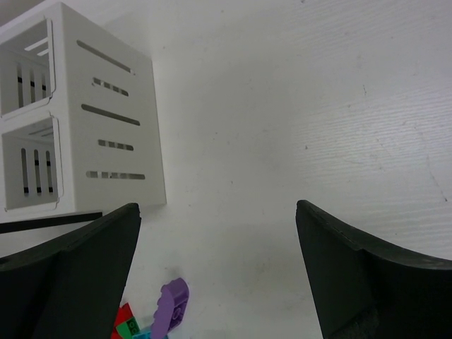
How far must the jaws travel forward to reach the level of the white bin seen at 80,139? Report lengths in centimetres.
Something like 9.8cm.
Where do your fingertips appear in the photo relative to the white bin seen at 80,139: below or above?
In the photo, the fingertips are below the white bin seen at 80,139.
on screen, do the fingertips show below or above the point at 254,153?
In the camera image, the fingertips are below the point at 254,153.
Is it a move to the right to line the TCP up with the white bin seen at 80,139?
no
